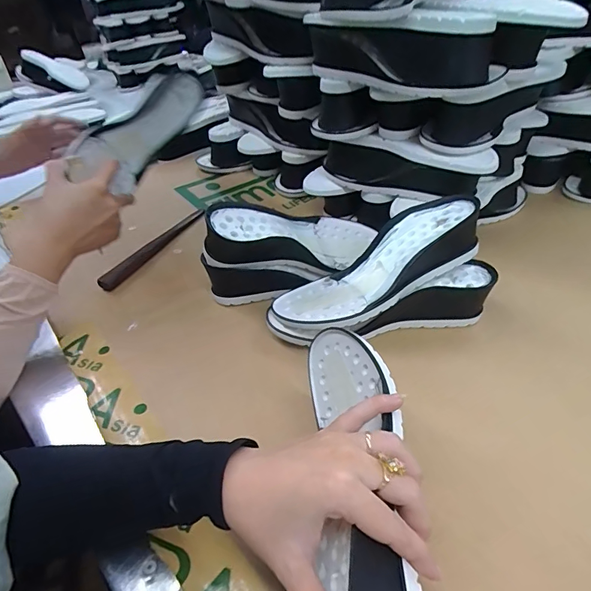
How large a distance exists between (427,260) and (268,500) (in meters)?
0.296

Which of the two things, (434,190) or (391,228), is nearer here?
(391,228)

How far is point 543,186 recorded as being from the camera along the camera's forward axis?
27.96 inches

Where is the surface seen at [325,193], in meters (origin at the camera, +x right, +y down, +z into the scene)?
(0.045, -0.153, 0.636)

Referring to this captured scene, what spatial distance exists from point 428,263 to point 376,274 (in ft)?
0.185

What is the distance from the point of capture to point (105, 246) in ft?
1.788

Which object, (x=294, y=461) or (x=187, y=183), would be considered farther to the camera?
(x=187, y=183)

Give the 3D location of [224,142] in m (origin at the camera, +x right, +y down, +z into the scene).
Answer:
(-0.133, -0.287, 0.792)

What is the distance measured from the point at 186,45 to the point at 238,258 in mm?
1455

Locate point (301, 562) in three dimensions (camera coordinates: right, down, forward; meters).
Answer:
(0.003, 0.150, 0.238)

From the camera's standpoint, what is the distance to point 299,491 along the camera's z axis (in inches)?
9.55

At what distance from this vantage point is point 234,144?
2.575 ft

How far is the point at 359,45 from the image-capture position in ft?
1.760

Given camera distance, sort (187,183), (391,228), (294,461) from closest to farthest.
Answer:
1. (294,461)
2. (391,228)
3. (187,183)

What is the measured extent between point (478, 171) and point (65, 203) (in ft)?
1.638

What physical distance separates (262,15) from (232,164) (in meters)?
0.280

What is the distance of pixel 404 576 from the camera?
0.791ft

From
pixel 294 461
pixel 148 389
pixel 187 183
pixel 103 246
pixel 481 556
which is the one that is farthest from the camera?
pixel 187 183

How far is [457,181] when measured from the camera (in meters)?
0.557

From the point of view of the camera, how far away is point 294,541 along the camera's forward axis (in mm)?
239

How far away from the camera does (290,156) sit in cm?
72.7

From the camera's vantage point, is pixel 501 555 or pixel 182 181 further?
pixel 182 181

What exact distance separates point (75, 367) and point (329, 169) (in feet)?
1.434
